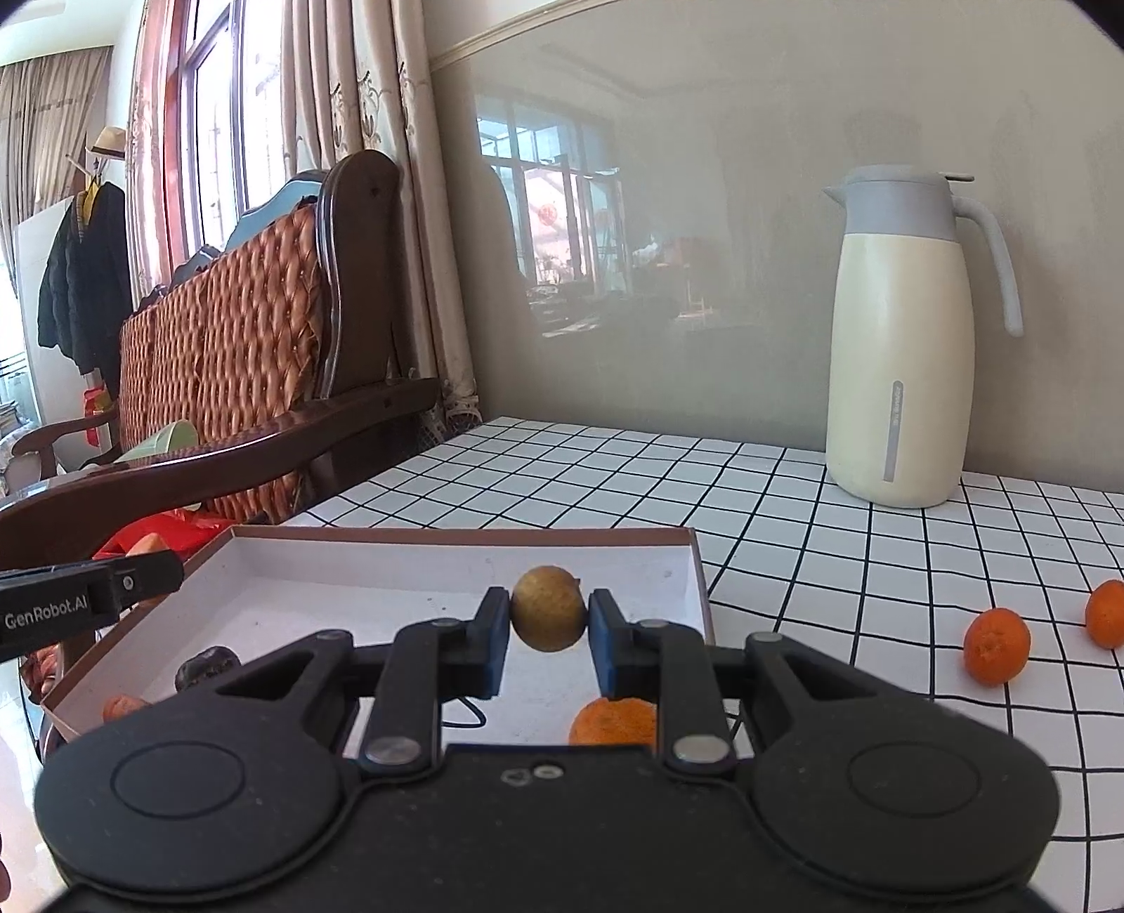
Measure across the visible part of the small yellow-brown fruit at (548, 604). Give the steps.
Actual size ≈ 2.2 cm
Edge pixels: (548, 566), (548, 652)
Apparent size = 652 - 566 = 86 px
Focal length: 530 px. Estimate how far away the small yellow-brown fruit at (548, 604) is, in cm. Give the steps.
Distance = focal length × actual size / apparent size = 530 × 2.2 / 86 = 13.6 cm
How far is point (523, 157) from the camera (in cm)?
57.6
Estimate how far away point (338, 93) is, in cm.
59.1
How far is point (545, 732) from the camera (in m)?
0.216
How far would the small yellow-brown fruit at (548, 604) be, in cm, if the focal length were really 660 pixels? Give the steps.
Distance = focal length × actual size / apparent size = 660 × 2.2 / 86 = 16.9 cm
